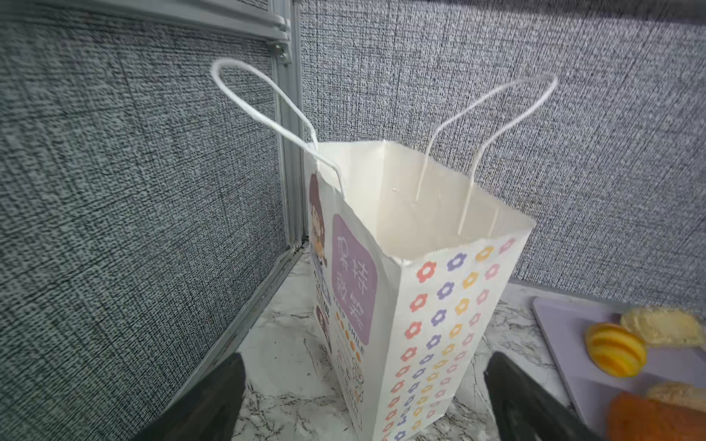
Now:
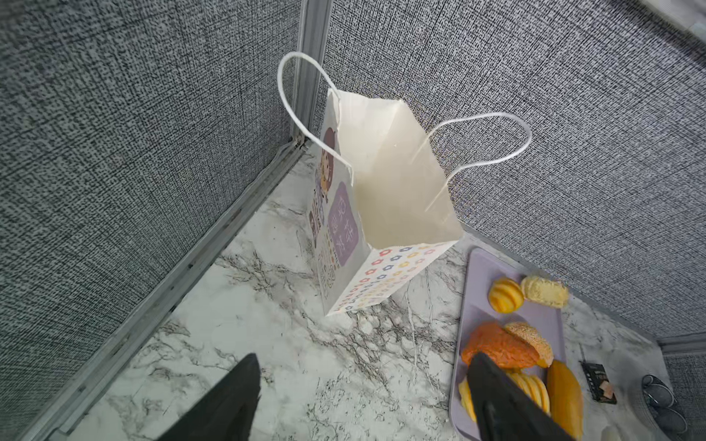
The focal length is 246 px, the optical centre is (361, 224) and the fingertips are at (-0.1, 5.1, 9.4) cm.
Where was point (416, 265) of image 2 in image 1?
[479, 308]
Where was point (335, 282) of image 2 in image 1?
[365, 382]
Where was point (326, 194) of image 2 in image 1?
[323, 255]
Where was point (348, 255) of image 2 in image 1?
[371, 315]
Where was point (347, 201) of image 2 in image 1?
[347, 233]
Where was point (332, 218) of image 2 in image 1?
[336, 280]
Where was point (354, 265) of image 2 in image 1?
[384, 320]
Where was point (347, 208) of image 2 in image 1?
[350, 242]
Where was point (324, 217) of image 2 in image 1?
[329, 290]
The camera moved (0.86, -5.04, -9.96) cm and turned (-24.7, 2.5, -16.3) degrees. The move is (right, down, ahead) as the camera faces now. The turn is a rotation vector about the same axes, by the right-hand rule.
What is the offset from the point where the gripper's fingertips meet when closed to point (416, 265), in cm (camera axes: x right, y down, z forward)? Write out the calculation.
Match in image 1: (479, 308)
Lens distortion: small
With the camera's turn undone = (479, 308) rotated by (24.7, -2.5, 16.3) degrees = (447, 225)
Disparity in y = 225 - 265 = -40 px
Pixels from centre = 225 - 224 = 1 px
Depth = (focal length · move down - pixels from centre · move ahead) / disparity = (246 · (-5.04) - 1 · (-9.96)) / (-40) = (-1239.84 - (-9.96)) / (-40) = -1229.88 / (-40) = 30.7 cm
Right of the camera ≈ 6.9 cm
Down from the camera ≈ 4.7 cm
From the fingertips = (right, down, depth) - fingertips = (6.9, 4.7, 30.7) - (-0.1, 5.1, 9.4) = (7.0, -0.4, 21.3) cm
If I closed now, would that point be between the fingertips? no
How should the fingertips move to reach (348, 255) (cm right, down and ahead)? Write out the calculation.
Match in image 1: (371, 315)
Lens distortion: small
With the camera's turn undone = (371, 315) rotated by (24.7, -2.5, 16.3) degrees = (350, 204)
Disparity in y = 204 - 255 = -51 px
Pixels from centre = 204 - 224 = -20 px
Depth = (focal length · move down - pixels from centre · move ahead) / disparity = (246 · (-5.04) - (-20) · (-9.96)) / (-51) = (-1239.84 - 199.2) / (-51) = -1439.04 / (-51) = 28.2 cm
Right of the camera ≈ -1.4 cm
Down from the camera ≈ 3.3 cm
From the fingertips = (right, down, depth) - fingertips = (-1.4, 3.3, 28.2) - (-0.1, 5.1, 9.4) = (-1.3, -1.8, 18.8) cm
If I closed now, would that point be between the fingertips? no
